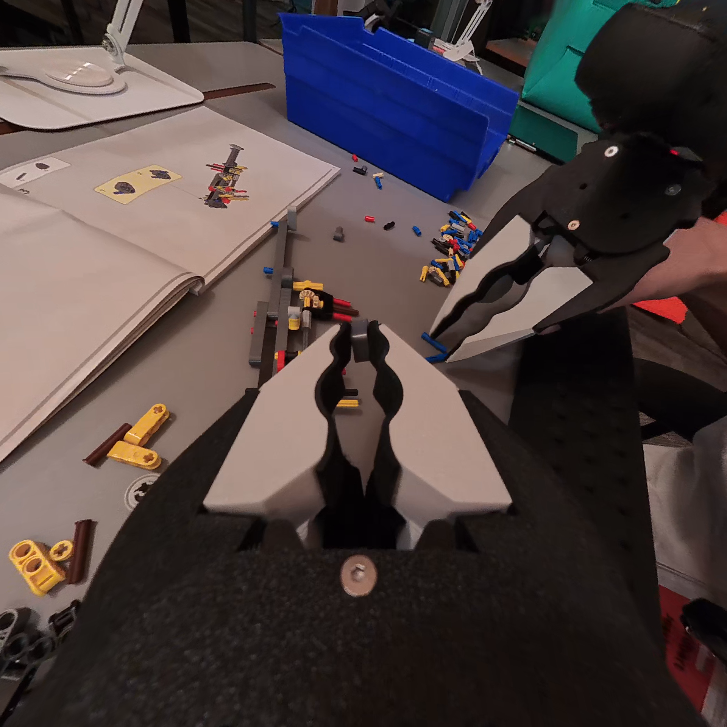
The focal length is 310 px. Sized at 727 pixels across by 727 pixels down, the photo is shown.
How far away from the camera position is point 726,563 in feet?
0.614

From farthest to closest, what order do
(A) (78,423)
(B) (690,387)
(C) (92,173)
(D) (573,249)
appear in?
(B) (690,387) > (C) (92,173) > (D) (573,249) > (A) (78,423)

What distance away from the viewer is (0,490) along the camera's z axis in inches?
5.44

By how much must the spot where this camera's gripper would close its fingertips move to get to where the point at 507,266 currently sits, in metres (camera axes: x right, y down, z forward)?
(0.099, -0.052, 0.057)

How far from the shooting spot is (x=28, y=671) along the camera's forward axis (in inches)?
4.24

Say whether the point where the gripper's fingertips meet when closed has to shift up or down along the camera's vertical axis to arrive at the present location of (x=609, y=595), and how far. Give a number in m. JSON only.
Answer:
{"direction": "down", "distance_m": 0.053}

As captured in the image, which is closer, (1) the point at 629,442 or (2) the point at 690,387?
(1) the point at 629,442

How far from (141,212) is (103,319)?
125mm

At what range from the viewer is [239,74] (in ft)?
1.619

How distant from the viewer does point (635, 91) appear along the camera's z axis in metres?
0.105

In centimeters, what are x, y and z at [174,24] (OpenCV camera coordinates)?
(-103.0, -184.8, 166.1)

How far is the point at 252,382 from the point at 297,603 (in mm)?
166

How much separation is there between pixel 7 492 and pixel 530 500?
0.697 ft

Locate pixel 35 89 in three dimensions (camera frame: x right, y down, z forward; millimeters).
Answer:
(-343, -287, 319)

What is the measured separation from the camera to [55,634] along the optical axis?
4.50 inches

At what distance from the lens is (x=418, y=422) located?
8.5cm

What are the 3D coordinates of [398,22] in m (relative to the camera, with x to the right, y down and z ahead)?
(0.243, -2.390, 2.138)

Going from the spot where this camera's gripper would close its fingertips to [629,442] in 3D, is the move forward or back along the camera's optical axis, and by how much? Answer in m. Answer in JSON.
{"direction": "forward", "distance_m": 0.068}

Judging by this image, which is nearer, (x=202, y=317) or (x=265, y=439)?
(x=265, y=439)

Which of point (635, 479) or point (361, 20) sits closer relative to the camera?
point (635, 479)

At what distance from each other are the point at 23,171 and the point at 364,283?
0.289 metres

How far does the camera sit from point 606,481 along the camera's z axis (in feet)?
0.645

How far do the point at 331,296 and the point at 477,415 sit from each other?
18.3cm

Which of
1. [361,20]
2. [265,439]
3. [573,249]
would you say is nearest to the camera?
[265,439]

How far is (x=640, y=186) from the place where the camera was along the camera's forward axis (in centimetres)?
16.5

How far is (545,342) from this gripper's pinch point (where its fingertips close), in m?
0.200

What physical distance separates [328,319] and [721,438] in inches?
12.19
